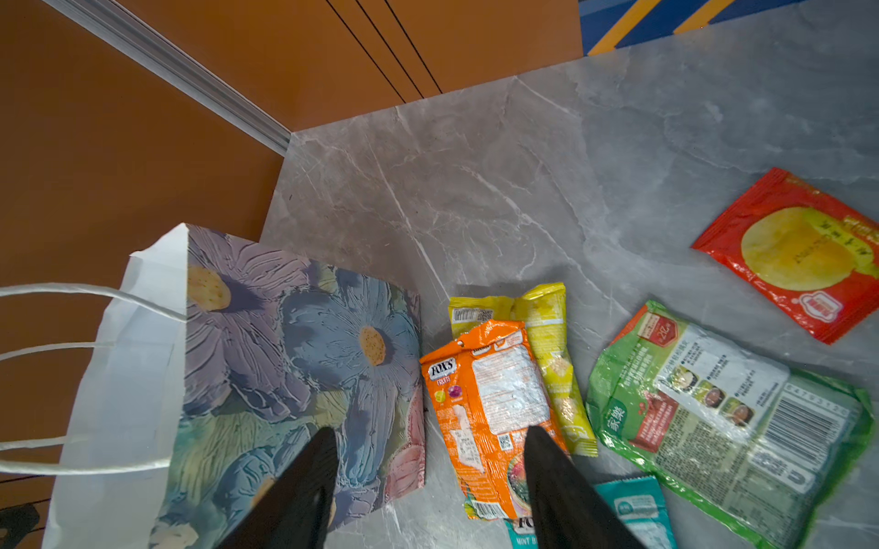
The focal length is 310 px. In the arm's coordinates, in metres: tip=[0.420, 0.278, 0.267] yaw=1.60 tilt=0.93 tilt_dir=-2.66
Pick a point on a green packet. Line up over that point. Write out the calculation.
Green packet: at (723, 418)
Spot straight below the gripper: (555, 408)
Offset right in the image ≈ 0.115 m
Offset up in the image ≈ -0.002 m
Image right, in the arm's axes = (cos(yaw), sin(yaw)) = (cos(1.60), sin(1.60)) = (-0.029, 1.000)
Image up, in the arm's axes = (-sin(yaw), cos(yaw)) = (-1.000, -0.029)
Move = offset right · image right + offset up · image up = 0.115 · (-0.029, 1.000) + (-0.002) · (-1.000, -0.029) = (-0.001, 0.115) m
Target = tip + move = (0.420, 0.278) + (-0.001, 0.115) = (0.419, 0.393) m
Distance to move = √((-0.001)² + 0.115²) = 0.115 m
Lined up before the move (within 0.02 m)? 0.115 ≥ 0.02, so no
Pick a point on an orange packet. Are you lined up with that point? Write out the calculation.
Orange packet: at (489, 418)
Spot straight below the gripper: (555, 408)
Offset right in the image ≈ -0.056 m
Offset up in the image ≈ -0.008 m
Image right, in the arm's axes = (cos(yaw), sin(yaw)) = (cos(1.60), sin(1.60)) = (-0.029, 1.000)
Image up, in the arm's axes = (-sin(yaw), cos(yaw)) = (-1.000, -0.029)
Move = offset right · image right + offset up · image up = -0.056 · (-0.029, 1.000) + (-0.008) · (-1.000, -0.029) = (0.010, -0.056) m
Target = tip + move = (0.420, 0.278) + (0.010, -0.056) = (0.430, 0.222) m
Distance to move = √(0.010² + (-0.056)²) = 0.057 m
Lined up (within 0.02 m)? 0.057 ≥ 0.02, so no
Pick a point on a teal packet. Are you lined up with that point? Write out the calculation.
Teal packet: at (637, 513)
Spot straight below the gripper: (555, 408)
Offset right in the image ≈ 0.048 m
Offset up in the image ≈ -0.067 m
Image right, in the arm's axes = (cos(yaw), sin(yaw)) = (cos(1.60), sin(1.60)) = (-0.029, 1.000)
Image up, in the arm's axes = (-sin(yaw), cos(yaw)) = (-1.000, -0.029)
Move = offset right · image right + offset up · image up = 0.048 · (-0.029, 1.000) + (-0.067) · (-1.000, -0.029) = (0.066, 0.050) m
Target = tip + move = (0.420, 0.278) + (0.066, 0.050) = (0.486, 0.328) m
Distance to move = √(0.066² + 0.050²) = 0.083 m
Lined up (within 0.02 m)? 0.083 ≥ 0.02, so no
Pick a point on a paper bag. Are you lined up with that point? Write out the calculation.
Paper bag: at (295, 361)
Spot straight below the gripper: (555, 408)
Offset right in the image ≈ -0.142 m
Offset up in the image ≈ 0.031 m
Image right, in the arm's axes = (cos(yaw), sin(yaw)) = (cos(1.60), sin(1.60)) = (-0.029, 1.000)
Image up, in the arm's axes = (-sin(yaw), cos(yaw)) = (-1.000, -0.029)
Move = offset right · image right + offset up · image up = -0.142 · (-0.029, 1.000) + 0.031 · (-1.000, -0.029) = (-0.027, -0.143) m
Target = tip + move = (0.420, 0.278) + (-0.027, -0.143) = (0.393, 0.135) m
Distance to move = √((-0.027)² + (-0.143)²) = 0.146 m
Lined up (within 0.02 m)? 0.146 ≥ 0.02, so no
